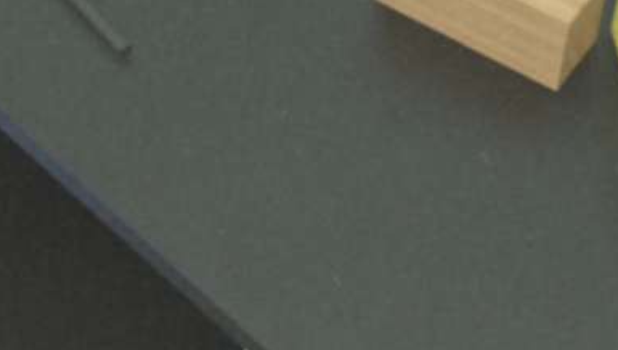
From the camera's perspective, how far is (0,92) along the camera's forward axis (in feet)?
2.393

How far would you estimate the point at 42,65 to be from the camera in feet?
2.420

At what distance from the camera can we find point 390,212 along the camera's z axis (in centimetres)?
69.9

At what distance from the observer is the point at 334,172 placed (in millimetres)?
710

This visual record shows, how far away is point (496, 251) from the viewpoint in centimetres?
69.0

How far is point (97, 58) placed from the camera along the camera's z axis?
74.0 centimetres
